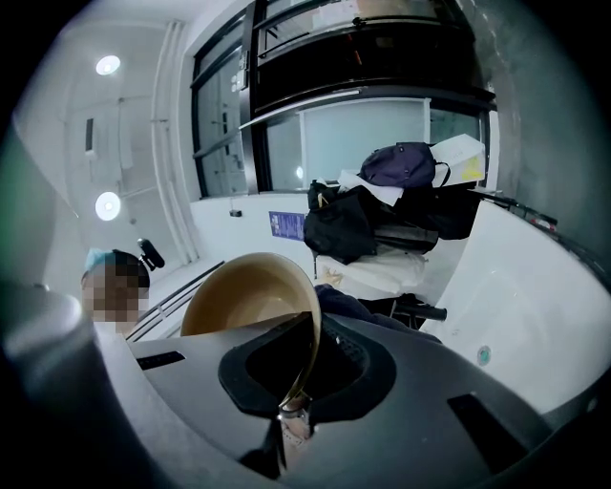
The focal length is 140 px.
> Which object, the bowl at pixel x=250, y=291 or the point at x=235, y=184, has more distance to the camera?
point at x=235, y=184
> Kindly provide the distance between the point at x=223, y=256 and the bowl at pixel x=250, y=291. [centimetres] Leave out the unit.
280.5
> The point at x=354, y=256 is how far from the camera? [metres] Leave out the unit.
0.858
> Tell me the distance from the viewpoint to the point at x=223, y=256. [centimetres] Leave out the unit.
245.0
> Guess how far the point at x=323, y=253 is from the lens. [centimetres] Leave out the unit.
97.8
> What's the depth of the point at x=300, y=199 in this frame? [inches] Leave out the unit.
49.8
